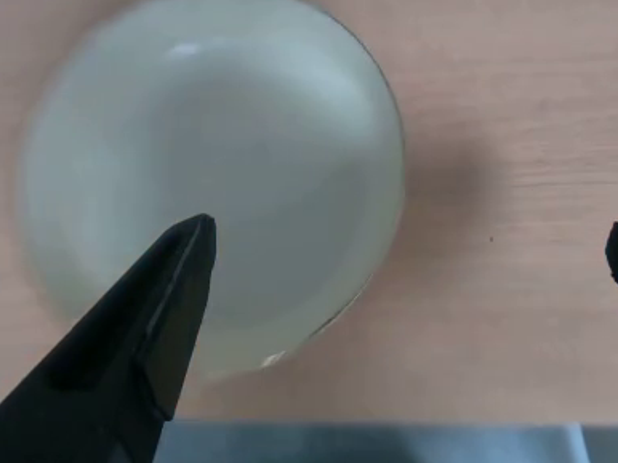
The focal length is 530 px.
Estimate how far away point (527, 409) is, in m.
0.18
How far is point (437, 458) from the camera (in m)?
0.18
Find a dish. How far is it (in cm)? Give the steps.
Position in the image: (212, 177)
Edge pixels: (40, 100), (387, 246)
Size in the image = √((387 − 40)² + (246 − 100)²) = 376 px
Real size ≈ 15.2 cm
Depth = focal length × real size ÷ size in the image = 530 × 15.2 ÷ 376 = 21.4 cm
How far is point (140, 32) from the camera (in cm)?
21.5
